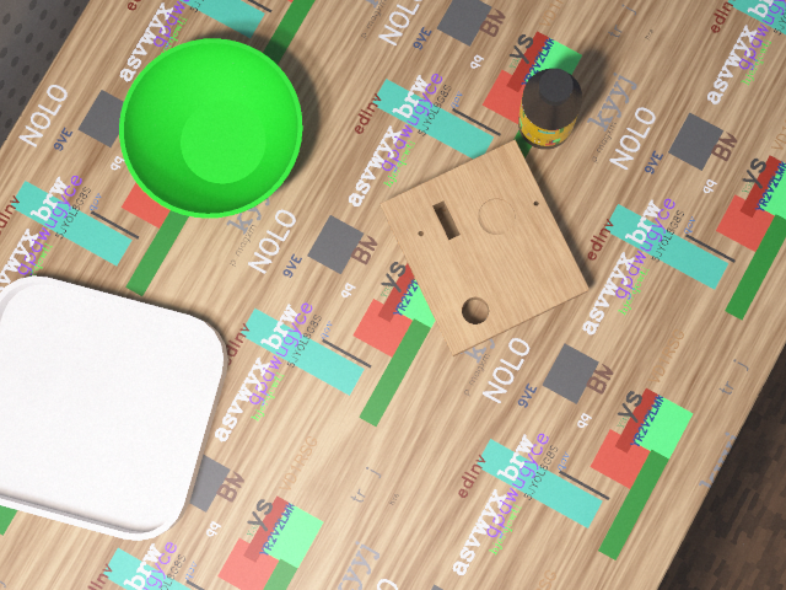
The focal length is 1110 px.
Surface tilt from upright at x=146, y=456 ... 90°
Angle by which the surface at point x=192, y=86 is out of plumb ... 44°
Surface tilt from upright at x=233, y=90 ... 48°
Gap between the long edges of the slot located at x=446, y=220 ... 12 mm
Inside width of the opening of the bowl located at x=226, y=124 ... 163 mm
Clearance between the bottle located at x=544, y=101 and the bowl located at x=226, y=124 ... 205 mm
